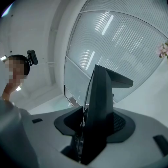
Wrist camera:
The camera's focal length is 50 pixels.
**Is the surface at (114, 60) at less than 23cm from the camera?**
no

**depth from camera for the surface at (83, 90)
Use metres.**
approx. 1.089m

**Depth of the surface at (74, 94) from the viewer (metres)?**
approx. 1.487m

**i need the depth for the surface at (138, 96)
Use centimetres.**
approx. 28.9cm

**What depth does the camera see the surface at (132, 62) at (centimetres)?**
approx. 34.2cm

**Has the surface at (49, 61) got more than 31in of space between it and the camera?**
yes

